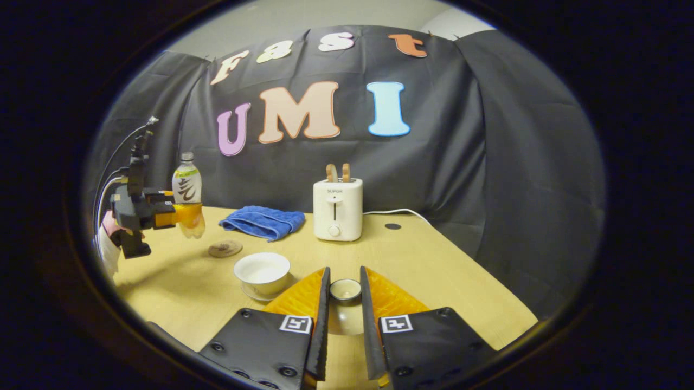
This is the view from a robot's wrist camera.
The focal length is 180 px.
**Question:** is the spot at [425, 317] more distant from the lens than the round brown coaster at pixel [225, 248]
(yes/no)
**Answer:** no

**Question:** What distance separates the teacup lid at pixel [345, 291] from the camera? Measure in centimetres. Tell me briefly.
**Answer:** In camera coordinates, the teacup lid at pixel [345, 291] has a depth of 12.5 cm.

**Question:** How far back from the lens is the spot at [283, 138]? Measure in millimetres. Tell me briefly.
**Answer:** The spot at [283, 138] lies at roughly 735 mm from the camera.

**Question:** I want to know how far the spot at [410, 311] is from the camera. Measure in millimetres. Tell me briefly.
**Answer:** Seen from the camera, the spot at [410, 311] lies at a depth of 75 mm.

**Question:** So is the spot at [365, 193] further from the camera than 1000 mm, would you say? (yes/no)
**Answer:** no

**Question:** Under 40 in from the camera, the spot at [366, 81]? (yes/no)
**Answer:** yes

